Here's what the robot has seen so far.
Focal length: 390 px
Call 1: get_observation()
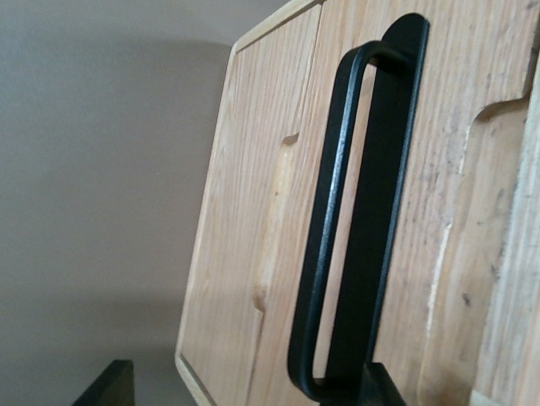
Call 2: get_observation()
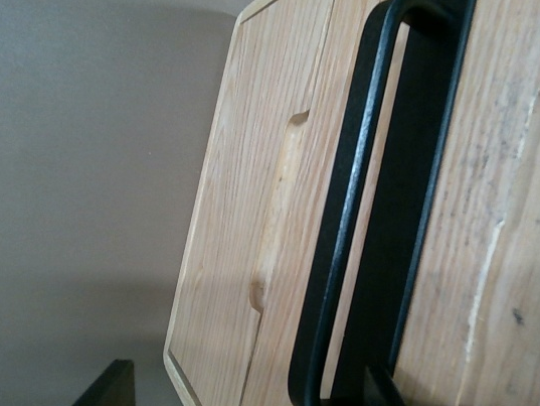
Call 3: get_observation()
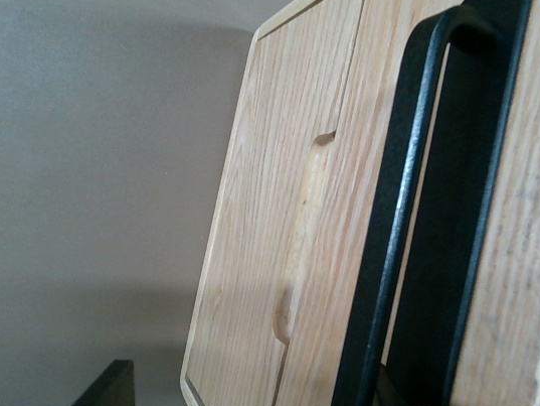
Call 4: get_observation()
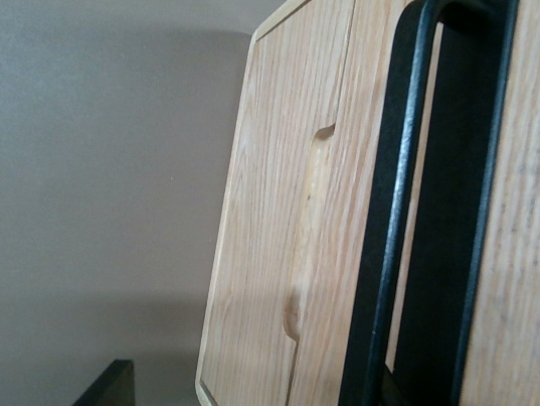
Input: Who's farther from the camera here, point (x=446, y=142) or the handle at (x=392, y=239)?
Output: Point (x=446, y=142)
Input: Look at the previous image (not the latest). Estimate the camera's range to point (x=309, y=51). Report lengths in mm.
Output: 261 mm
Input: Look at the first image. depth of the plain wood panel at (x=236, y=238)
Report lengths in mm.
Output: 317 mm
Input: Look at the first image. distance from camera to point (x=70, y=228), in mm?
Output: 345 mm
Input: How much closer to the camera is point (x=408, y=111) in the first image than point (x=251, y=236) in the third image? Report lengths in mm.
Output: 104 mm
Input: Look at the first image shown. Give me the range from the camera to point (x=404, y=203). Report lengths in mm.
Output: 174 mm
